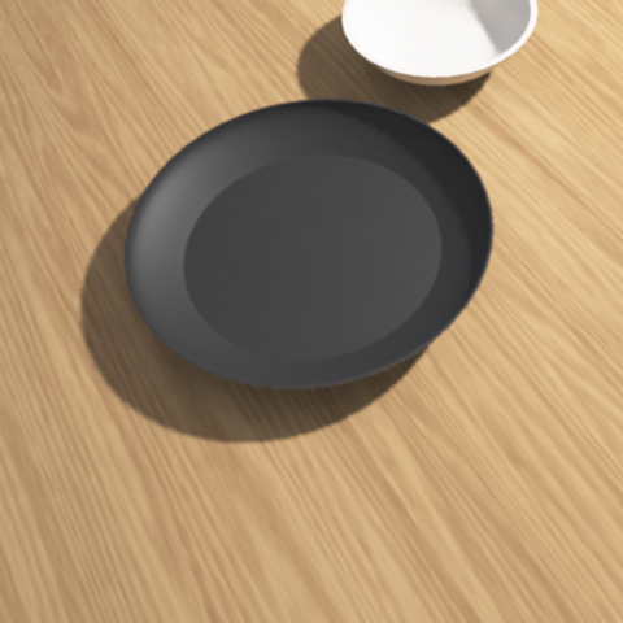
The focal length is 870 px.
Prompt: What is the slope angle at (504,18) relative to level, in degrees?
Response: ~44 deg

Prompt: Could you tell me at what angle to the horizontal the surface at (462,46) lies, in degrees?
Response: ~0 deg

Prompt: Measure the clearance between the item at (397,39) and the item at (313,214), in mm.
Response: ~22 mm

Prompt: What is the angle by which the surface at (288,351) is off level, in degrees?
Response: ~0 deg

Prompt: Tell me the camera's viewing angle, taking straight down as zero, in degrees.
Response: ~35 deg

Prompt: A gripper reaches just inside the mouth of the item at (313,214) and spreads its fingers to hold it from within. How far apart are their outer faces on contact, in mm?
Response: ~180 mm

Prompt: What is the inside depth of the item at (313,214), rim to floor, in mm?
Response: ~18 mm

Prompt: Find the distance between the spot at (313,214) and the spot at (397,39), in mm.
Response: ~145 mm

